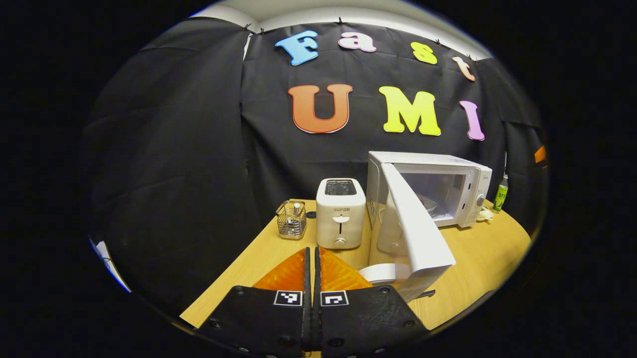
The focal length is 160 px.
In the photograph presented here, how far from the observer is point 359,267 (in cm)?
30.4

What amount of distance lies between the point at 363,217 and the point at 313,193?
443 millimetres

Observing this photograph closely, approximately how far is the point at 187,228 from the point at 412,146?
1.112 m

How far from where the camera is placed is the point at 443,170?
1.050 feet

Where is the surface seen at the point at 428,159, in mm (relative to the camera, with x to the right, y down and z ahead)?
(325, -75, 380)

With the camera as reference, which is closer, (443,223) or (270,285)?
(270,285)

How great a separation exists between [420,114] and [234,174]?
98.1cm

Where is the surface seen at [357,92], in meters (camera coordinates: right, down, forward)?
(0.192, -0.489, 0.631)

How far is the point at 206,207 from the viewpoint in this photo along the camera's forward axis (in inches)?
21.96

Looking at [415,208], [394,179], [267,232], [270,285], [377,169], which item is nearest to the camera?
[270,285]

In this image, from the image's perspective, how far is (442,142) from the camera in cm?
62.8

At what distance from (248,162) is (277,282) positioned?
0.742 m

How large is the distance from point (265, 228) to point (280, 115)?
0.566m

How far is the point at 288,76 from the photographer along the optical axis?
24.64 inches

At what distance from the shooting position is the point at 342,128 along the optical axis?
683 millimetres

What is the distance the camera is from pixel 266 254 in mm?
360

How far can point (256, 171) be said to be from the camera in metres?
0.759

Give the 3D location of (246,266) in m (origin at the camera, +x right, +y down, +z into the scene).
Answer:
(-0.172, 0.235, 0.311)

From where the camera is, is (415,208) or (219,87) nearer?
(415,208)

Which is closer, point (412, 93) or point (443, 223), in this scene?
point (443, 223)

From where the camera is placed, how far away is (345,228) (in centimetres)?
35.5

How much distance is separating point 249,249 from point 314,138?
573 millimetres

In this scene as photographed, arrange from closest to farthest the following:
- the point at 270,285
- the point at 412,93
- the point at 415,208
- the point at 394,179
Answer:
the point at 270,285 → the point at 415,208 → the point at 394,179 → the point at 412,93
